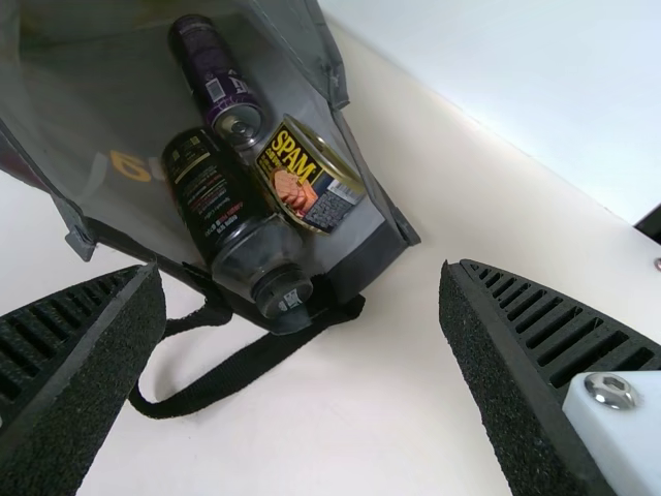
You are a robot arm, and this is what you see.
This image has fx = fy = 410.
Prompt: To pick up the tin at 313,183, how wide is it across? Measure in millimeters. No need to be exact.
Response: 56 millimeters

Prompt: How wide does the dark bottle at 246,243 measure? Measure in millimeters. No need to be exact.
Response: 57 millimeters

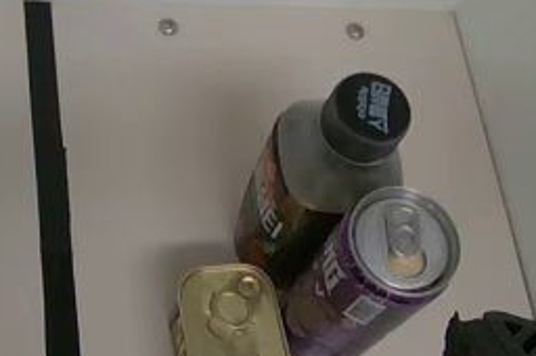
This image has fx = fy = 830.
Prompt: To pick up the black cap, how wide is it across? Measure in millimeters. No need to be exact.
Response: 38 millimeters

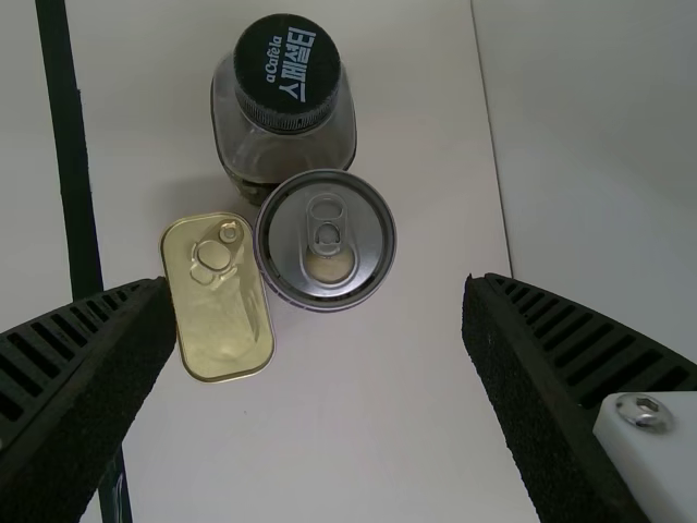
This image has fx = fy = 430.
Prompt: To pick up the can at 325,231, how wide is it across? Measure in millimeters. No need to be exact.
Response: 55 millimeters

